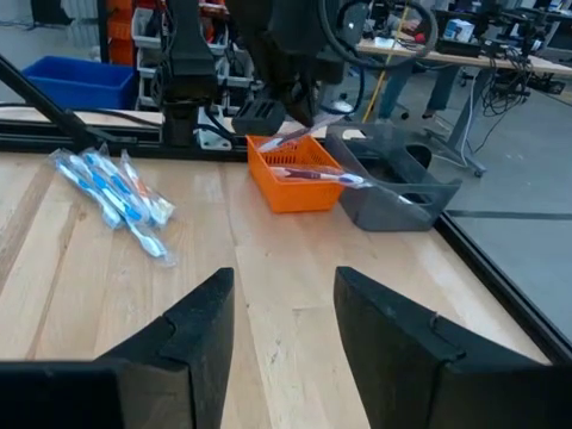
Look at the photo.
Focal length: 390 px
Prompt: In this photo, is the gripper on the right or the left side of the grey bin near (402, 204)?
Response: left

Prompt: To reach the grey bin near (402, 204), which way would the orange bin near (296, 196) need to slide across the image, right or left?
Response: right

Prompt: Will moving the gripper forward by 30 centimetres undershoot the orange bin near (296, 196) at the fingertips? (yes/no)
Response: yes

